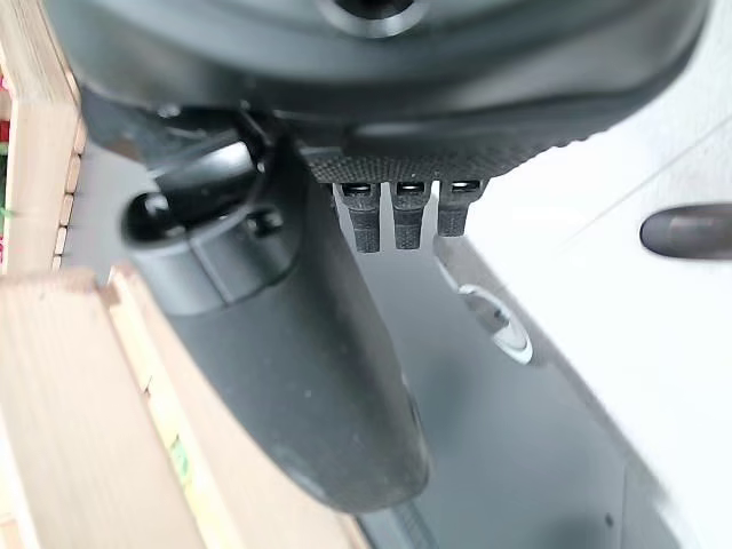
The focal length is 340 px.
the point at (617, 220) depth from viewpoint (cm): 44.5
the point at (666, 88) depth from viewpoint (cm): 5.4
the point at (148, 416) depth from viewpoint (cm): 21.4
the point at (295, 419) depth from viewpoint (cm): 7.0
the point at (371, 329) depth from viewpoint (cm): 7.6
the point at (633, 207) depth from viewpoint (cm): 43.4
